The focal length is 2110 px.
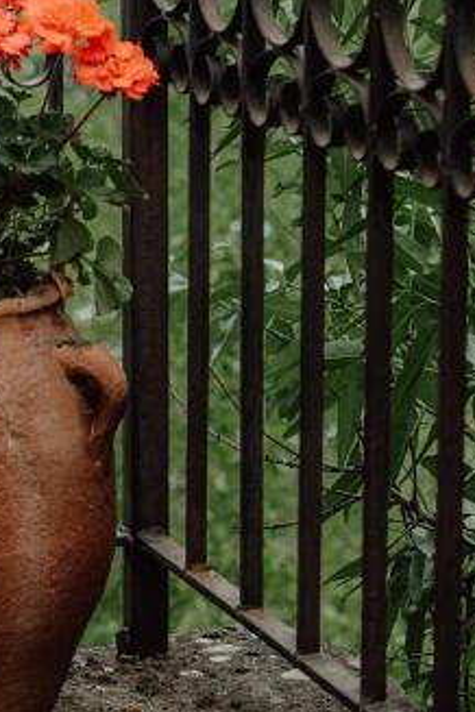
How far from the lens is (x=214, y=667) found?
277 centimetres

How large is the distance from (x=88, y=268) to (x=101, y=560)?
355mm

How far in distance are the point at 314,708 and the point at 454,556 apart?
2.08ft

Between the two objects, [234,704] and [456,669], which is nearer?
[456,669]

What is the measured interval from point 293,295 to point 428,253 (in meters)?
0.30

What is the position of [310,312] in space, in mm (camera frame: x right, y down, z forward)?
(78, -47, 2270)

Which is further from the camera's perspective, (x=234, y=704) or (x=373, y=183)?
(x=234, y=704)

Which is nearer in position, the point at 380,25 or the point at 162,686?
the point at 380,25

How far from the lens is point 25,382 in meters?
2.32

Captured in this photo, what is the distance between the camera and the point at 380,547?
7.19ft

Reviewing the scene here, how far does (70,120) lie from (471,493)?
0.68 metres

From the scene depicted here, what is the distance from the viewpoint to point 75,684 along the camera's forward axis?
2.72 m

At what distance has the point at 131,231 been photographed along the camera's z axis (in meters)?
2.67

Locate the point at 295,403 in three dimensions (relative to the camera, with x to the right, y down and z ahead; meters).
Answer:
(0.08, 0.07, 2.95)

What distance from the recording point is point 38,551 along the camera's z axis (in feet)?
7.67

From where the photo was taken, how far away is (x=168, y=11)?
8.33ft

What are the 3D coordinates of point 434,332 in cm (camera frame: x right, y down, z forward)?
(23, -3, 243)

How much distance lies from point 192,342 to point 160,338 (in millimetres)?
188

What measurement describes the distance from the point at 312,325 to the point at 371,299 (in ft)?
0.47

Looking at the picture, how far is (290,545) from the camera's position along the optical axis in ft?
27.1

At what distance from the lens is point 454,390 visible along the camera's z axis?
202cm
